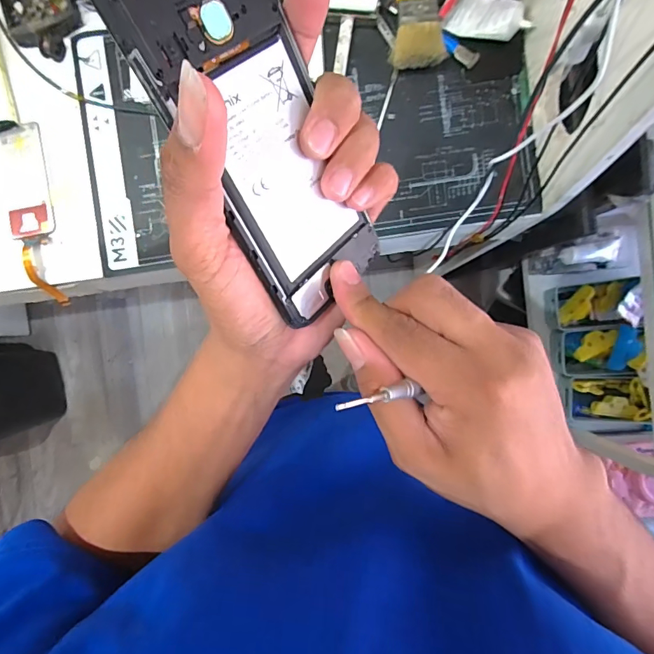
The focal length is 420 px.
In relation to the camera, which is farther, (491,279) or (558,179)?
(491,279)

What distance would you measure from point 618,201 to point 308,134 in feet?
2.175

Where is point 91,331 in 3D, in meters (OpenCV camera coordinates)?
(-0.803, 0.018, 1.357)

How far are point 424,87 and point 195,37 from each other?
491 mm

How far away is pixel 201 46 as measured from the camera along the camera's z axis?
0.514 feet

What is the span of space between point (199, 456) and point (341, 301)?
5.15 inches

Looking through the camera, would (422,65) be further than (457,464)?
Yes

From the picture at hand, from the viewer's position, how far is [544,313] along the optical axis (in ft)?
3.349

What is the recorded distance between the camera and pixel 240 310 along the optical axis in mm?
183

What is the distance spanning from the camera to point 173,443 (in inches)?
9.39

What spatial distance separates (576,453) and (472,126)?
47.6cm

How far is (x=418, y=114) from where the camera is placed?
22.49 inches

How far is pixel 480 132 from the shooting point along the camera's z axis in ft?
1.859

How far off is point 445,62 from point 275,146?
1.611ft

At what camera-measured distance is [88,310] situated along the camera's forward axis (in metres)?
1.342

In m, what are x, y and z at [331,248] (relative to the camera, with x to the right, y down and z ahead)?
(0.001, -0.038, 0.211)

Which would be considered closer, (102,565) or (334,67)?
(102,565)

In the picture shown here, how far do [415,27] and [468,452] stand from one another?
545mm

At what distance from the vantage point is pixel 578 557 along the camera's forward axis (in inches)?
8.42

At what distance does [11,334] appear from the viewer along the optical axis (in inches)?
50.33

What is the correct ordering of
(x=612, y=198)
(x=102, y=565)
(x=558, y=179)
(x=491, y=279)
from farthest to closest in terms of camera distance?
(x=491, y=279) > (x=612, y=198) > (x=558, y=179) > (x=102, y=565)

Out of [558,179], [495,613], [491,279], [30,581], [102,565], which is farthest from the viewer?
[491,279]

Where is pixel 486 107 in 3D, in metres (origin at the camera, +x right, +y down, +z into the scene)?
(0.198, -0.276, 0.567)
